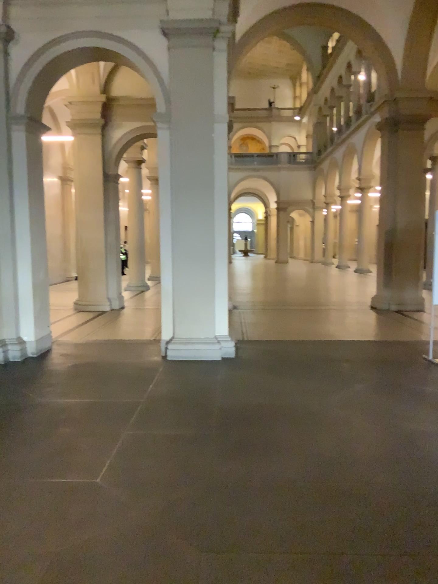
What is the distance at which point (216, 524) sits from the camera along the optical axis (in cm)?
262

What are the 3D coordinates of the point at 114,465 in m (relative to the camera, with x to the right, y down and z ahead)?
(-0.71, 1.23, 3.31)

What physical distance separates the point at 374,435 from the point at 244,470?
3.90 ft

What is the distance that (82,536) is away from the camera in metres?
2.52

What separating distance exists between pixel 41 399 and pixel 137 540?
2.53 meters

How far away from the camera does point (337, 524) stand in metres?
2.62

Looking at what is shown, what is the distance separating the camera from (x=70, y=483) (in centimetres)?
306

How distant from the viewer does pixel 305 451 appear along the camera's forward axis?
3508 millimetres

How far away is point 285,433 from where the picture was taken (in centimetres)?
384

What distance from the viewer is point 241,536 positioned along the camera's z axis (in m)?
2.52

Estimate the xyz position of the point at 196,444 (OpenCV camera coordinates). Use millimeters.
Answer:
(-165, 1202, 3641)

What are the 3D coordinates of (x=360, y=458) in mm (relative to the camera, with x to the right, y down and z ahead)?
(1001, 1216, 3393)

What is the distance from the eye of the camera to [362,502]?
2.84 metres

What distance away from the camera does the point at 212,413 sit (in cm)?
432
